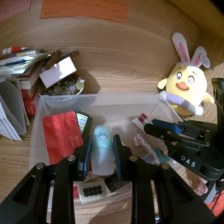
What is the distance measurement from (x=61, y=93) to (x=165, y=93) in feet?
0.986

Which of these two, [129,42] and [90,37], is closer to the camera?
[90,37]

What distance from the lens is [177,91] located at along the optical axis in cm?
28.0

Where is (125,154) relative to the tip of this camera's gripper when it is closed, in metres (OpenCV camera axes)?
(0.024, 0.004, -0.042)

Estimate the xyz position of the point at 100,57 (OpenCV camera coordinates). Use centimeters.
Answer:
(-2.7, -14.3, 25.2)

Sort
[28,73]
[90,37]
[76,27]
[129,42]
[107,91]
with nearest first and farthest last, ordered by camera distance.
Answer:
[28,73] < [76,27] < [90,37] < [129,42] < [107,91]

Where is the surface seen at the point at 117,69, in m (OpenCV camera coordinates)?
(0.019, -0.124, 0.291)

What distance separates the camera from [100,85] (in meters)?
0.312

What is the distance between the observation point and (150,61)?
11.76 inches

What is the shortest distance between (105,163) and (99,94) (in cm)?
11.5

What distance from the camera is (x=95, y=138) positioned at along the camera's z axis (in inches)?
4.72

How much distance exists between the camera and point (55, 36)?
0.171 meters

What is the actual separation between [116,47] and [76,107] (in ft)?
0.626

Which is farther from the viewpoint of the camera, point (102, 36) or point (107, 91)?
point (107, 91)

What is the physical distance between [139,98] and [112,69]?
0.422ft

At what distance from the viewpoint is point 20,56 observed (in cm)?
11.4

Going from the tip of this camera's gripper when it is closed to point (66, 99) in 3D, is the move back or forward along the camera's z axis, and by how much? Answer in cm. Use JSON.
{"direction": "forward", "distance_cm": 3.1}

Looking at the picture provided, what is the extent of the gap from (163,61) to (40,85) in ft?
1.229

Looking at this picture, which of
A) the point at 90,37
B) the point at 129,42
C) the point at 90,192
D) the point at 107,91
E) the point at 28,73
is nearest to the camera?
the point at 90,192

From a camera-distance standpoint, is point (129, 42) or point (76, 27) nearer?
point (76, 27)

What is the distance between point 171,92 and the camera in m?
0.304

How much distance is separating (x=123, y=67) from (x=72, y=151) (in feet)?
0.861

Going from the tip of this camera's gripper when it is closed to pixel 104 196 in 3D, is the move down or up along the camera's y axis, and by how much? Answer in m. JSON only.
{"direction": "down", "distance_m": 0.070}

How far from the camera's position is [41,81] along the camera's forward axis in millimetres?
183

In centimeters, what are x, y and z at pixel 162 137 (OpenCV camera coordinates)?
(7.4, 3.7, 13.8)

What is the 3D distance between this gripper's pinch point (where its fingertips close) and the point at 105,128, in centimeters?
1.4

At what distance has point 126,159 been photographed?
81 mm
